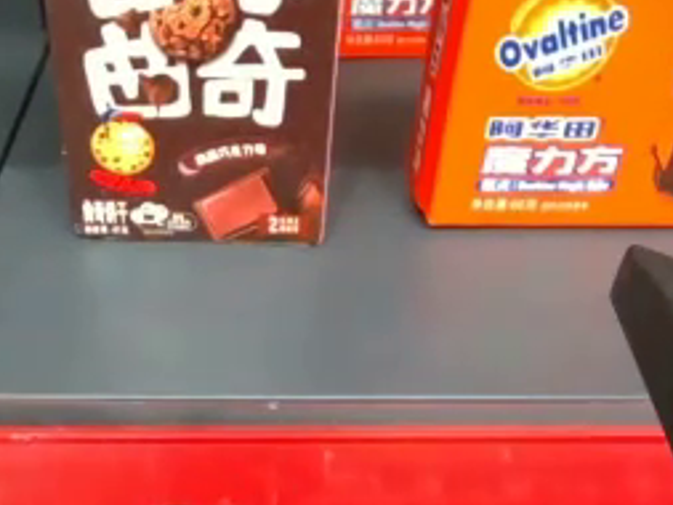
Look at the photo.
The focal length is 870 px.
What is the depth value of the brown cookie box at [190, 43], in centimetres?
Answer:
26.3 centimetres
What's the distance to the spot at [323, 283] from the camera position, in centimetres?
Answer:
29.5 centimetres
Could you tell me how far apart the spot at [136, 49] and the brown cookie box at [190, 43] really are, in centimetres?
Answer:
1.6 centimetres
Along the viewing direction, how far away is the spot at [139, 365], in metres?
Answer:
0.254 metres
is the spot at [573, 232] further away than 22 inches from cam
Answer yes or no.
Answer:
no
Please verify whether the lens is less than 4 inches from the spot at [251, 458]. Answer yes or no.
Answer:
no
